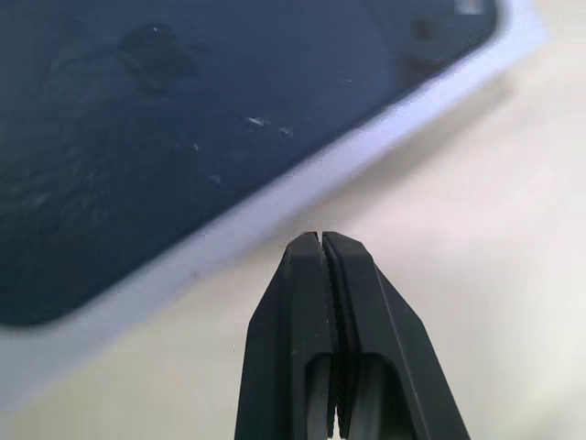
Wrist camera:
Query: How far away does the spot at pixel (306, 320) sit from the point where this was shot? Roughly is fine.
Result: 6 centimetres
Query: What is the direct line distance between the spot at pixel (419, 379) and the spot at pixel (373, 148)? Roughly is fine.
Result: 7 centimetres
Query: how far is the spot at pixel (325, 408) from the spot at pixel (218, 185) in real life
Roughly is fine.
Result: 6 centimetres
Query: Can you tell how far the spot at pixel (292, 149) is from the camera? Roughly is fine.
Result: 10 centimetres
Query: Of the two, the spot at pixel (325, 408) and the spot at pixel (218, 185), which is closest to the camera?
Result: the spot at pixel (325, 408)
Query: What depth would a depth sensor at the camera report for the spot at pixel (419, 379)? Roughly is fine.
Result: 6 centimetres
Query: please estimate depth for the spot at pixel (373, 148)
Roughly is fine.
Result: 11 centimetres
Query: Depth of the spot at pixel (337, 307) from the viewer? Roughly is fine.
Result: 7 centimetres
